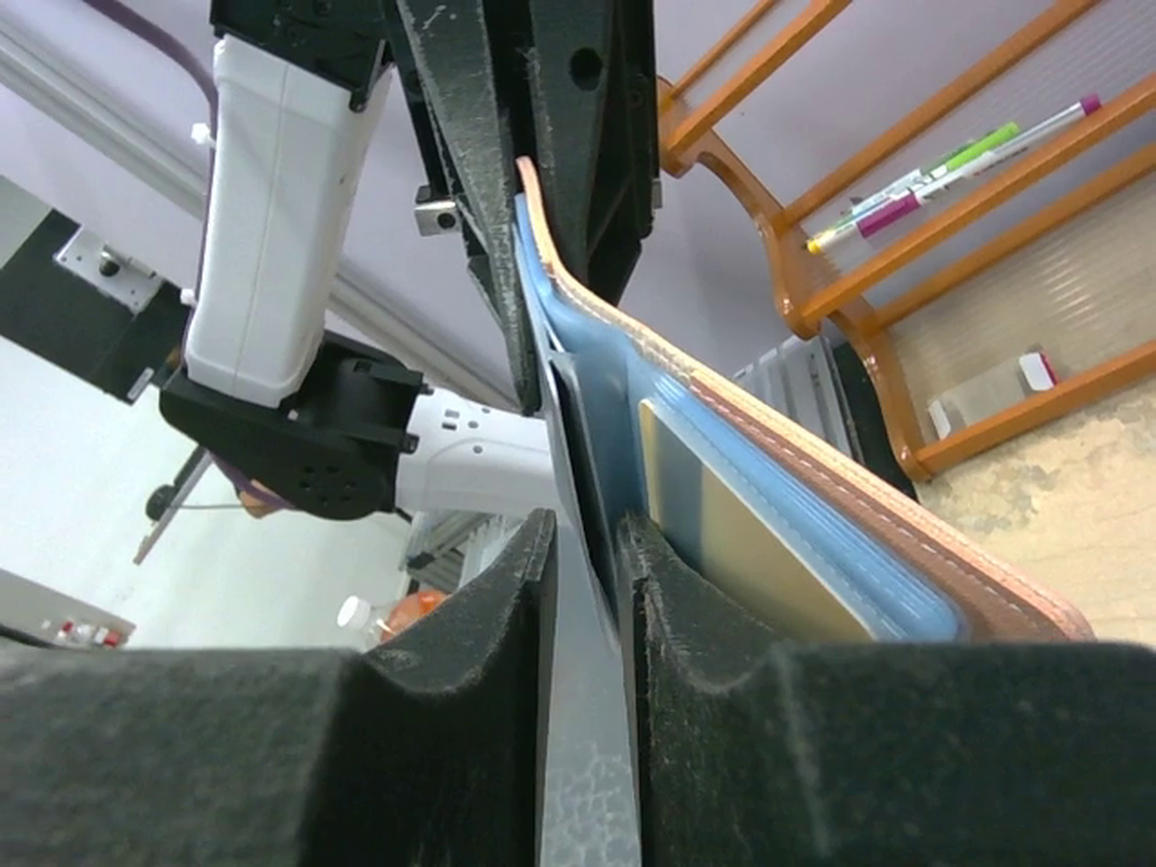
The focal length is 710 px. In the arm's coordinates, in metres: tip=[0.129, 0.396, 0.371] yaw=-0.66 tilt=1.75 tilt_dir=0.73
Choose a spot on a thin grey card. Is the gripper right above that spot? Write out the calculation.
Thin grey card: at (580, 459)
Spot straight below the gripper: below the picture
Gap right in the picture ≈ 0.012 m
Gap up in the picture ≈ -0.002 m
Picture right, in the arm's axes = (cos(yaw), sin(yaw)) = (cos(-0.66), sin(-0.66)) = (0.790, -0.613)
Picture up, in the arm's axes = (-sin(yaw), cos(yaw)) = (0.613, 0.790)
Move = gap right * picture right + gap up * picture up = 0.012 * (0.790, -0.613) + (-0.002) * (0.613, 0.790) = (0.008, -0.009) m
Goal = tip + move = (0.129, 0.396) + (0.008, -0.009) = (0.137, 0.387) m
Length of the move = sqrt(0.008^2 + (-0.009)^2) = 0.012 m
Lined up (within 0.02 m)? 0.012 < 0.02, so yes
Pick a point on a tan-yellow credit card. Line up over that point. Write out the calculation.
Tan-yellow credit card: at (759, 526)
Spot straight below the gripper: below the picture
Gap right in the picture ≈ 0.040 m
Gap up in the picture ≈ -0.036 m (measured parallel to the ground, though from here the point appears above the landing spot)
Picture right, in the arm's axes = (cos(yaw), sin(yaw)) = (cos(-0.66), sin(-0.66)) = (0.790, -0.613)
Picture up, in the arm's axes = (-sin(yaw), cos(yaw)) = (0.613, 0.790)
Move = gap right * picture right + gap up * picture up = 0.040 * (0.790, -0.613) + (-0.036) * (0.613, 0.790) = (0.010, -0.053) m
Goal = tip + move = (0.129, 0.396) + (0.010, -0.053) = (0.139, 0.343) m
Length of the move = sqrt(0.010^2 + (-0.053)^2) = 0.054 m
Lined up before the move (within 0.02 m)? 0.054 >= 0.02, so no
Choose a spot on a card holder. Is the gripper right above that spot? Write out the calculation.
Card holder: at (851, 477)
Spot straight below the gripper: below the picture
Gap right in the picture ≈ 0.055 m
Gap up in the picture ≈ -0.038 m (measured parallel to the ground, though from here the point appears above the landing spot)
Picture right, in the arm's axes = (cos(yaw), sin(yaw)) = (cos(-0.66), sin(-0.66)) = (0.790, -0.613)
Picture up, in the arm's axes = (-sin(yaw), cos(yaw)) = (0.613, 0.790)
Move = gap right * picture right + gap up * picture up = 0.055 * (0.790, -0.613) + (-0.038) * (0.613, 0.790) = (0.020, -0.064) m
Goal = tip + move = (0.129, 0.396) + (0.020, -0.064) = (0.149, 0.332) m
Length of the move = sqrt(0.020^2 + (-0.064)^2) = 0.067 m
Lined up (within 0.02 m)? 0.067 >= 0.02, so no
